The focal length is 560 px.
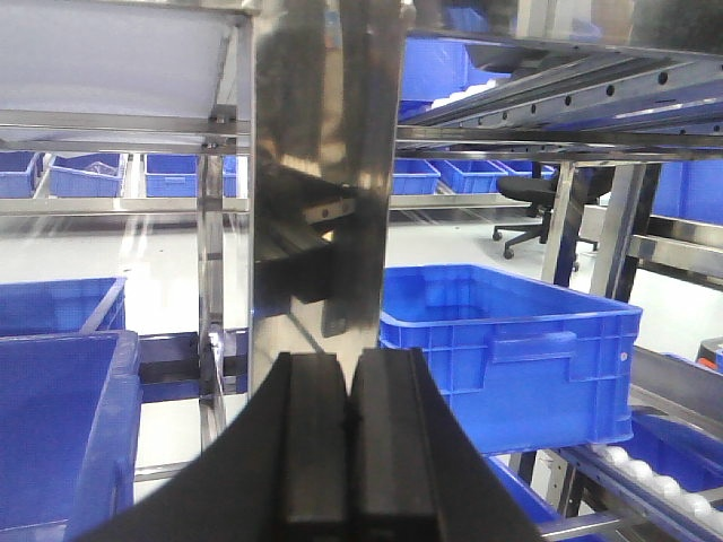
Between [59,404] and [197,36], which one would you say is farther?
[59,404]

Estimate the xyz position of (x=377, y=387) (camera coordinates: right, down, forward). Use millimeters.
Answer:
(5, 25, 99)

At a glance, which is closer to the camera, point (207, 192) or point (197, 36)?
point (197, 36)

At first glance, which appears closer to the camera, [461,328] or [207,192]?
[461,328]

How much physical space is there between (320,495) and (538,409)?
62.4cm

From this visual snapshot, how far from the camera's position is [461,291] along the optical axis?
105.5 centimetres

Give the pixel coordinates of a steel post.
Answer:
[328, 169]

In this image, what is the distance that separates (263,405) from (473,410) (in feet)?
1.86

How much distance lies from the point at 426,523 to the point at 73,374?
48.5 cm

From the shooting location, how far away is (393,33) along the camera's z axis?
193mm

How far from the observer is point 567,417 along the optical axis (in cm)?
65.7

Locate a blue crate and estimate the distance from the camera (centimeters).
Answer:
(508, 350), 61.8 centimeters

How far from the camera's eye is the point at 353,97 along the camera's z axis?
0.18m

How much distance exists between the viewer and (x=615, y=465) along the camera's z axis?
0.67 m

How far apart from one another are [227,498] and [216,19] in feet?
0.54

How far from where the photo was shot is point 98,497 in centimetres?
26.4

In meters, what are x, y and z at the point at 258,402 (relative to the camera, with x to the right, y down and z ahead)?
(-0.016, 0.027, 0.096)

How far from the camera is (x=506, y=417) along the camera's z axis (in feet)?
2.07

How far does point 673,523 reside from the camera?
591mm
